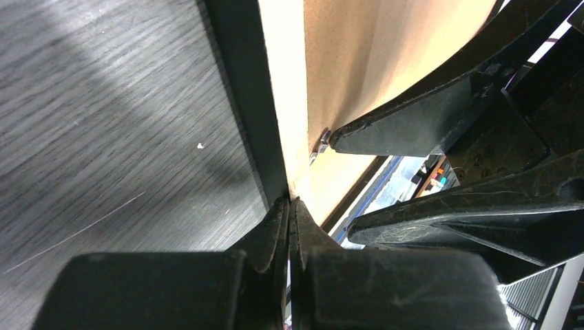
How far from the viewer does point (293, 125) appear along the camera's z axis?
0.10 meters

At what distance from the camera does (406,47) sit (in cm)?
20.1

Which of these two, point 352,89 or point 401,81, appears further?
point 401,81

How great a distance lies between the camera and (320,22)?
0.11 metres

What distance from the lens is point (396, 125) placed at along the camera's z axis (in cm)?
15.8

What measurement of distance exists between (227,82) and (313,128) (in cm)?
5.9

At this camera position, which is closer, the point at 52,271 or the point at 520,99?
the point at 52,271

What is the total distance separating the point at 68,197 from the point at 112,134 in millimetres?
20

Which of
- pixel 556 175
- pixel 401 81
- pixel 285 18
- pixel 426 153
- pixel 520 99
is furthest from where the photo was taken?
pixel 401 81

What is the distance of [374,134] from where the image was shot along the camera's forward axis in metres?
0.16

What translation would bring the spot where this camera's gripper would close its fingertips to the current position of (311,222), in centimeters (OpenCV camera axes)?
(1.0, 0.2, -4.1)

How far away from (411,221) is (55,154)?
0.12 meters

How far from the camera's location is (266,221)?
110mm

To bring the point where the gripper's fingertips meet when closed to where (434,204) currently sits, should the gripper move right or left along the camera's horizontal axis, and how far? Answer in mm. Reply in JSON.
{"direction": "right", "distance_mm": 59}

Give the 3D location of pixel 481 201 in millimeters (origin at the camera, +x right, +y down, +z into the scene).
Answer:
(70, 13, 108)

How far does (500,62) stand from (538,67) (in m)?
0.02

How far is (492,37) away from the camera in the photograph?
0.440 ft

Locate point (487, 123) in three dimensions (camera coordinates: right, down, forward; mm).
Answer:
(105, -23, 157)

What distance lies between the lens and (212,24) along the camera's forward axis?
8.1 centimetres

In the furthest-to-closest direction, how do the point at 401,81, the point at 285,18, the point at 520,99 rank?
the point at 401,81
the point at 520,99
the point at 285,18

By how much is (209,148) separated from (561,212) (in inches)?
5.47

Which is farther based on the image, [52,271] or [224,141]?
[224,141]

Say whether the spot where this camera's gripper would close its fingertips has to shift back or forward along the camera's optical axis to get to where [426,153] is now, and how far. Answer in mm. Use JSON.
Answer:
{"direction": "forward", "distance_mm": 32}

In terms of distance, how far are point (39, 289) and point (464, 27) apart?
39.7 cm

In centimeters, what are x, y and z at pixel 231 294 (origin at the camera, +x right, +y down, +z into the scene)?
(-0.7, 1.4, 3.3)

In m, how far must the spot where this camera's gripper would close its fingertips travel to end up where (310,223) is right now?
0.04

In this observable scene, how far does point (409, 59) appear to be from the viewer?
0.723ft
